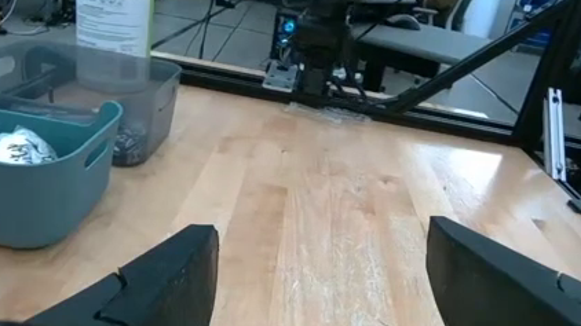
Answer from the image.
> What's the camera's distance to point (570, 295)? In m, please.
0.068 m.
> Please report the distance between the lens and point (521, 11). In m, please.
4.181 m.
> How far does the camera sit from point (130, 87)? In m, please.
0.522 m.
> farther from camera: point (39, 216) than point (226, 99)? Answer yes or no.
No.
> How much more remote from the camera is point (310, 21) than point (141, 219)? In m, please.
0.295 m.
